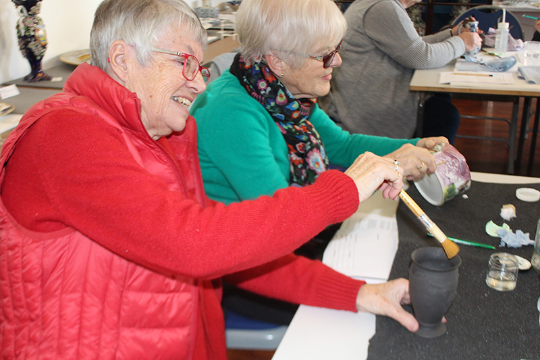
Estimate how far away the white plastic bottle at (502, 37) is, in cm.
304.3
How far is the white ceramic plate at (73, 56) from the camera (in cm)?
249.8
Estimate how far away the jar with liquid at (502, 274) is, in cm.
96.8
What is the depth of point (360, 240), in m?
1.157
